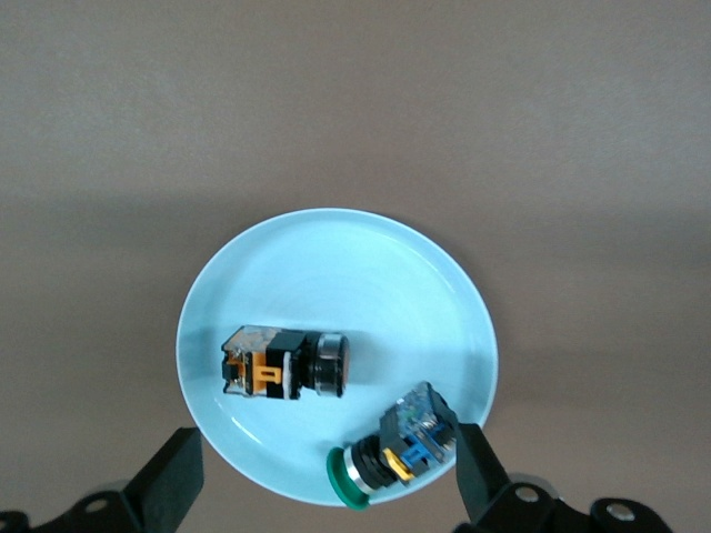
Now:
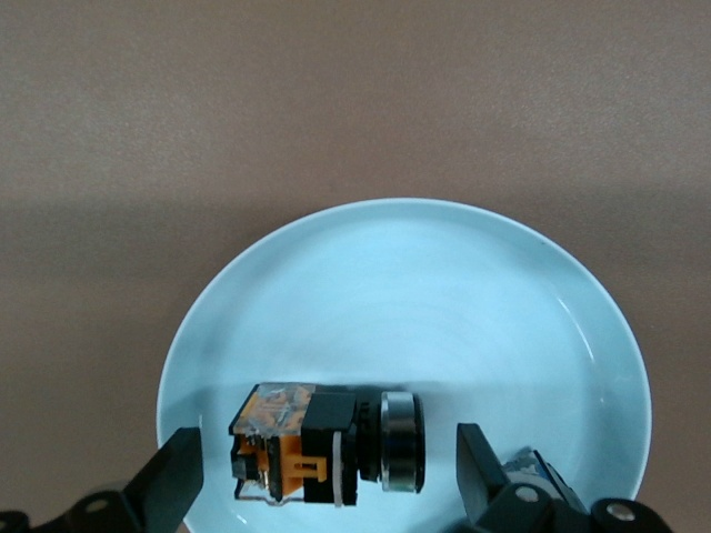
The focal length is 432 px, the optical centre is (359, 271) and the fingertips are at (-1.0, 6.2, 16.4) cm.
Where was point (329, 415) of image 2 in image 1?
[285, 343]
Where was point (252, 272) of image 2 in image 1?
[241, 252]
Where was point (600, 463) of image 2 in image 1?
[470, 393]
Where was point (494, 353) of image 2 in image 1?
[402, 314]
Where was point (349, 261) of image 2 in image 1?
[307, 246]
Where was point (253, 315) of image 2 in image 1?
[242, 280]
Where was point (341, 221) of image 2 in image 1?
[302, 220]
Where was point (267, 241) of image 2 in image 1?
[251, 231]
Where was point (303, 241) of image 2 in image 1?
[275, 232]
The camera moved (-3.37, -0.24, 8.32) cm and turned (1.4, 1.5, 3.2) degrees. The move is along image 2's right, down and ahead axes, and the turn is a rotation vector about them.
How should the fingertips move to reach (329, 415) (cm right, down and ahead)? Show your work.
Same point in image 1: (285, 343)
Lens distortion: small
With the camera's turn undone = (285, 343) rotated by (-1.4, -1.5, -3.2) degrees = (277, 359)
Parallax in y = 359 - 415 = -56 px
Pixels from centre = 359 - 271 = 88 px
Depth = (focal length * move down - pixels from centre * move ahead) / parallax = (432 * (-0.24) - 88 * 8.32) / (-56) = (-103.68 - 732.16) / (-56) = -835.84 / (-56) = 14.9 cm
Right of the camera = (x - centre x) * depth / focal length = (329 - 359) * 14.9 / 432 = -1.0 cm
Down from the camera = (y - centre y) * depth / focal length = (415 - 271) * 14.9 / 432 = 5.0 cm
From the fingertips = (right, down, depth) - fingertips = (-1.0, 5.0, 14.9) - (-1.0, 6.2, 16.4) = (0.0, -1.2, -1.5) cm
Would the fingertips close on that exact spot? maybe
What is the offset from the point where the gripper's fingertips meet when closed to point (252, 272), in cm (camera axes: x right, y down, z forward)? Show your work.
Same point in image 1: (241, 252)
Lens distortion: small
With the camera's turn undone = (241, 252) rotated by (-1.4, -1.5, -3.2) degrees = (228, 269)
Parallax in x = 228 - 252 = -24 px
Pixels from centre = 228 - 359 = -131 px
Depth = (focal length * move right - pixels from centre * move ahead) / parallax = (432 * (-3.37) - (-131) * 8.32) / (-24) = (-1455.84 - (-1089.92)) / (-24) = -365.92 / (-24) = 15.2 cm
Right of the camera = (x - centre x) * depth / focal length = (252 - 359) * 15.2 / 432 = -3.8 cm
Down from the camera = (y - centre y) * depth / focal length = (272 - 271) * 15.2 / 432 = 0.0 cm
From the fingertips = (right, down, depth) - fingertips = (-3.8, 0.0, 15.2) - (-1.0, 6.2, 16.4) = (-2.8, -6.2, -1.2) cm
Would the fingertips close on that exact spot? no
